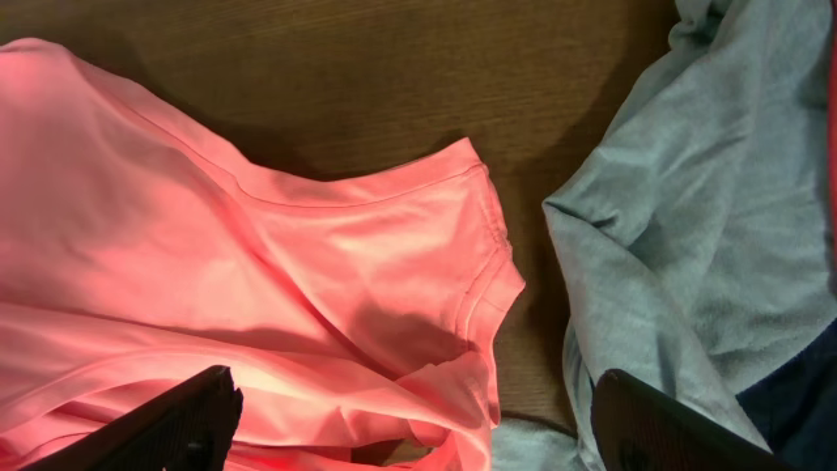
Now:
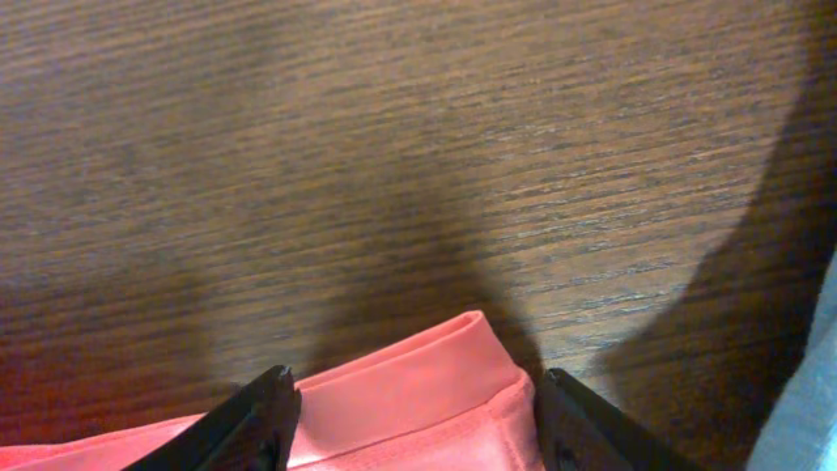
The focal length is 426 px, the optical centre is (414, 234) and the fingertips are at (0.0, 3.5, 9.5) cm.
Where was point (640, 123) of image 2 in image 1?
[546, 67]
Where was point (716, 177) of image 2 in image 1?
[577, 93]
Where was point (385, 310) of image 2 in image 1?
[425, 141]
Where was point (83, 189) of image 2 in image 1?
[300, 84]
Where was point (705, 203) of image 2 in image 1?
[571, 104]
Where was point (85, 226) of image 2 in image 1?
[300, 100]
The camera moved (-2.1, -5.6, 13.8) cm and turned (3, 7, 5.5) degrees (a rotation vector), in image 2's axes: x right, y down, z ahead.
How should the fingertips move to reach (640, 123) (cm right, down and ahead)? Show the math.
Same point in image 1: (546, 67)
Lens distortion: small
Without the rotation = (546, 67) rotated by (-3, -7, -5.5) degrees = (474, 88)
Shift in x = 474 - 640 = -166 px
Pixels from centre = 474 - 414 = 60 px
Depth = (focal length * move right - pixels from centre * move ahead) / shift = (426 * (-2.1) - 60 * 13.8) / (-166) = (-894.6 - 828) / (-166) = -1722.6 / (-166) = 10.4 cm
Right of the camera = (x - centre x) * depth / focal length = (640 - 414) * 10.4 / 426 = 5.5 cm
Down from the camera = (y - centre y) * depth / focal length = (123 - 234) * 10.4 / 426 = -2.7 cm
From the fingertips = (right, down, depth) - fingertips = (5.5, -2.7, 10.4) - (0.0, 3.5, 9.5) = (5.5, -6.2, 0.9) cm
If I closed now, would that point be between the fingertips? no
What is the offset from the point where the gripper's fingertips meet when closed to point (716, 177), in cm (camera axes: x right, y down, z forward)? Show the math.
Same point in image 1: (577, 93)
Lens distortion: small
Without the rotation = (577, 93) rotated by (-3, -7, -5.5) degrees = (505, 110)
Shift in x = 505 - 716 = -211 px
Pixels from centre = 505 - 414 = 91 px
Depth = (focal length * move right - pixels from centre * move ahead) / shift = (426 * (-2.1) - 91 * 13.8) / (-211) = (-894.6 - 1255.8) / (-211) = -2150.4 / (-211) = 10.2 cm
Right of the camera = (x - centre x) * depth / focal length = (716 - 414) * 10.2 / 426 = 7.2 cm
Down from the camera = (y - centre y) * depth / focal length = (177 - 234) * 10.2 / 426 = -1.4 cm
From the fingertips = (right, down, depth) - fingertips = (7.2, -1.4, 10.2) - (0.0, 3.5, 9.5) = (7.2, -4.9, 0.7) cm
If I closed now, would that point be between the fingertips? no
